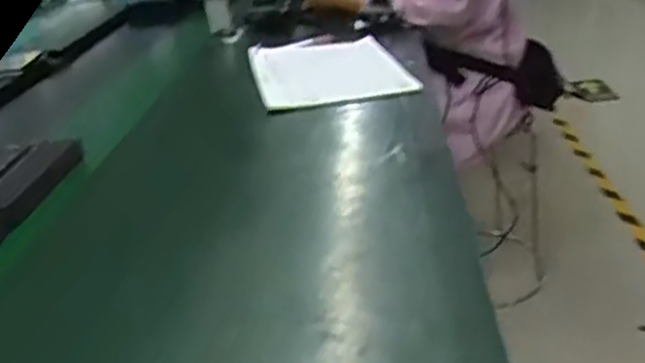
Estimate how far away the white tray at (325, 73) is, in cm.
99.7
